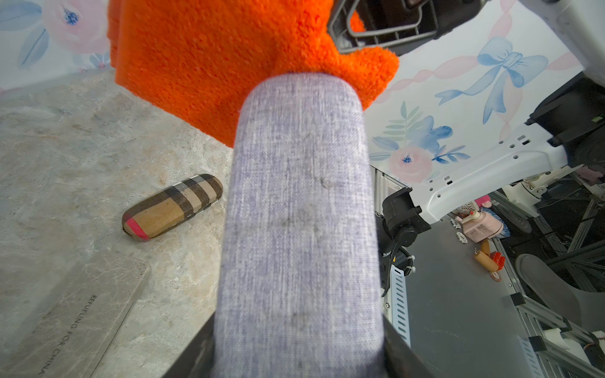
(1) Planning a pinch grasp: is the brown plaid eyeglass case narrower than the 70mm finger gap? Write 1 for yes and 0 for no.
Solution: 1
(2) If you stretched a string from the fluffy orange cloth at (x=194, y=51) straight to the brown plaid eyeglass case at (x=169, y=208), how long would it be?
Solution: 285mm
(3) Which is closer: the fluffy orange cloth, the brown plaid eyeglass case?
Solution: The fluffy orange cloth
